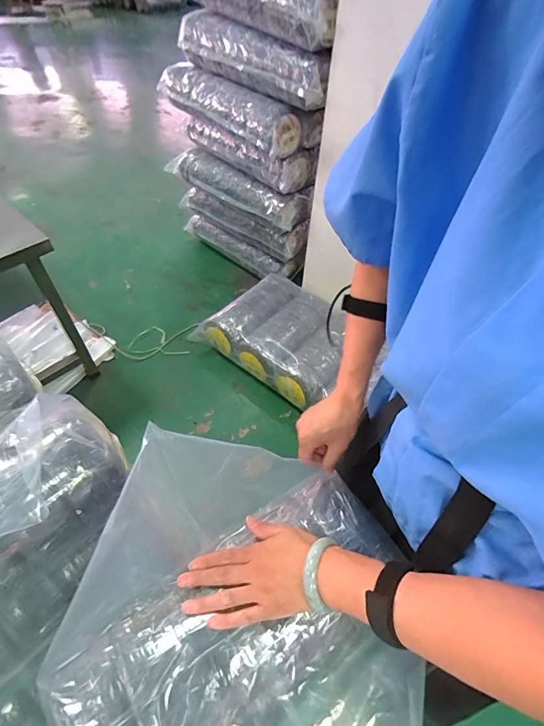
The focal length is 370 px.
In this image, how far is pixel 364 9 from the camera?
1.123 m

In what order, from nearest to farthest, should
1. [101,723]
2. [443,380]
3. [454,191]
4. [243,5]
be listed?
[443,380] < [454,191] < [101,723] < [243,5]

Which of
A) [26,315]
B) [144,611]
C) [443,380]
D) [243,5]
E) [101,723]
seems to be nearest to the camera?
[443,380]

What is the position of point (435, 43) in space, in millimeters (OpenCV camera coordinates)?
(93, -181, 212)

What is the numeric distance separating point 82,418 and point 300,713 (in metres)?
0.461

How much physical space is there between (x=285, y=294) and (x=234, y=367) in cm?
41.6

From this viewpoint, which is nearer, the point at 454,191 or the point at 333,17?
the point at 454,191

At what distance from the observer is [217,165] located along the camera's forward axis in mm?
1792

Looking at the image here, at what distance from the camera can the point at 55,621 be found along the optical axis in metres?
0.609

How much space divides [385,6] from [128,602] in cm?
162.7

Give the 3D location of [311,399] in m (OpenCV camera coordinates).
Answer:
(0.150, 0.135, 1.405)

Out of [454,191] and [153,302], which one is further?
[153,302]

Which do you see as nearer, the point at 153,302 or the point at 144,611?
the point at 144,611

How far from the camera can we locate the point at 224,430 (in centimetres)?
145.5

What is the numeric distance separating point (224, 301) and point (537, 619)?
1.854m

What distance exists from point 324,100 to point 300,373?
965 mm

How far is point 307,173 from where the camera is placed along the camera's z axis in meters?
1.633

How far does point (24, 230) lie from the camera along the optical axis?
121.3cm

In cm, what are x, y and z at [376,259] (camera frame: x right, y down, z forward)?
(10.7, -10.6, 38.1)

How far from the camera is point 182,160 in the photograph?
73.90 inches

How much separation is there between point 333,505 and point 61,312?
1549 mm

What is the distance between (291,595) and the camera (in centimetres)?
40.5

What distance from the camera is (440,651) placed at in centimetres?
27.4
